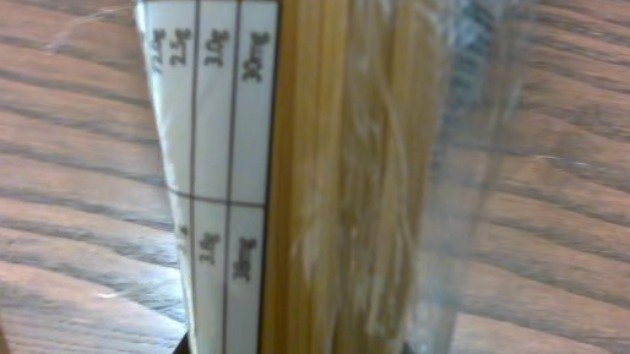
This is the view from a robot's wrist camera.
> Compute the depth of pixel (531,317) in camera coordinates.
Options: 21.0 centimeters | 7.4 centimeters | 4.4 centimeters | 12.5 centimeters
12.5 centimeters
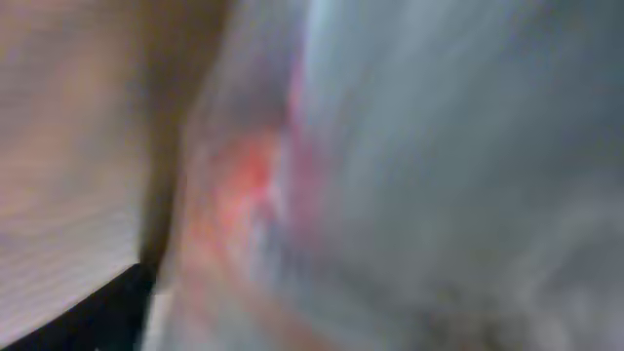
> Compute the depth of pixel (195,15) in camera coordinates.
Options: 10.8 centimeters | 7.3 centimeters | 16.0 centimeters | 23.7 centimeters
7.3 centimeters
